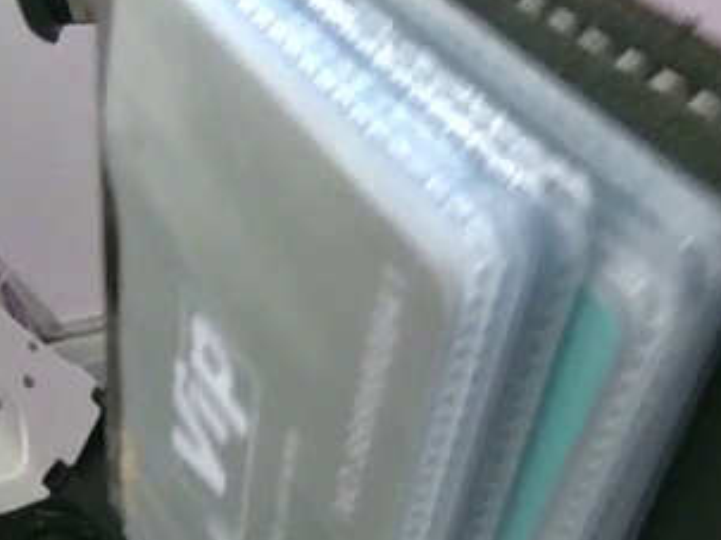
<question>Please estimate how far the surface at <522, 27> lies from the surface at <686, 396>. In cm, please.</question>
<answer>2.6 cm.</answer>
<question>Where along the depth axis is the surface at <303, 422>, counting from the camera (cm)?</question>
<answer>8.5 cm.</answer>
<question>Along the viewing direction, how far away is the surface at <522, 27> (cm)?</question>
<answer>6.6 cm.</answer>
<question>Quick one: depth of the surface at <569, 105> (cm)?</question>
<answer>6.2 cm.</answer>
<question>Checking: how far is the surface at <569, 105> from the surface at <279, 255> (cm)?</question>
<answer>2.7 cm.</answer>
<question>checking depth order, the surface at <586, 350> or the surface at <305, 460> nearer the camera?</question>
<answer>The surface at <586, 350>.</answer>
